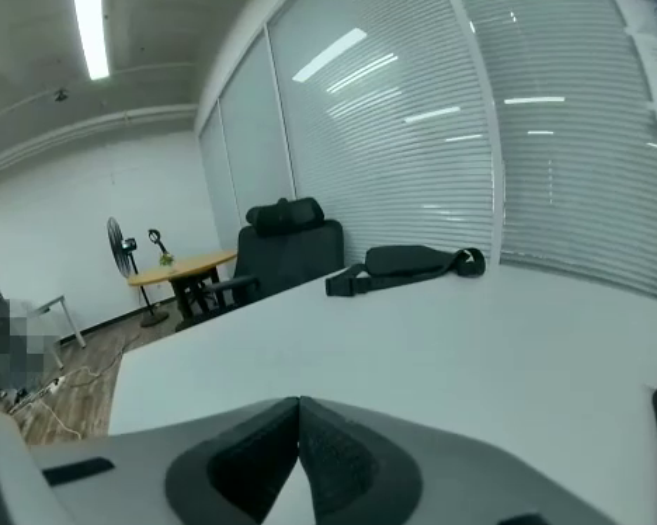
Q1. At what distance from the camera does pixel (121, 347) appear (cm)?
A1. about 148.8 cm

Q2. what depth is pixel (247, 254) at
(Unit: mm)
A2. about 1031 mm

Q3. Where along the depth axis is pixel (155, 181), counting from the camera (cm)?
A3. about 234.1 cm

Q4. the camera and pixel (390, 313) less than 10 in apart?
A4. no

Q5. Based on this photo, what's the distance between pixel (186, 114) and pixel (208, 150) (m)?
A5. about 0.705 m

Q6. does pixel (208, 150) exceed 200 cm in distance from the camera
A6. yes

